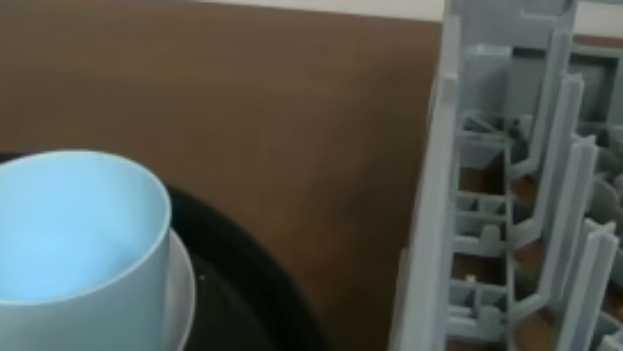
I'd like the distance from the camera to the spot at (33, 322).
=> 22.0 cm
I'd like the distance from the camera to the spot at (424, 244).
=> 22.3 cm
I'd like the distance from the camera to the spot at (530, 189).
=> 40.5 cm
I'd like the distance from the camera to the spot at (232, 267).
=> 34.2 cm
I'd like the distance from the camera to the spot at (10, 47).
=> 57.1 cm
